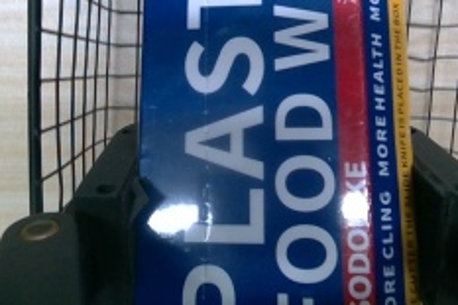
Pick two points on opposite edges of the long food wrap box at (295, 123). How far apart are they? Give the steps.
True span ≈ 4.4 cm
Edge pixels: (140, 123), (407, 123)
Span in pixels = 407 - 140 = 267 px
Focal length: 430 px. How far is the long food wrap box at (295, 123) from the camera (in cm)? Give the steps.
Distance = focal length * true span / span in pixels = 430 * 4.4 / 267 = 7.1 cm
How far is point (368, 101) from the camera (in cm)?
6.9
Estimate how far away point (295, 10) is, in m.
0.070
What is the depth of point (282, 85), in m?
0.069
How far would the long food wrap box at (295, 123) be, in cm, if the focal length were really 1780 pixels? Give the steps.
Distance = focal length * true span / span in pixels = 1780 * 4.4 / 267 = 29.3 cm
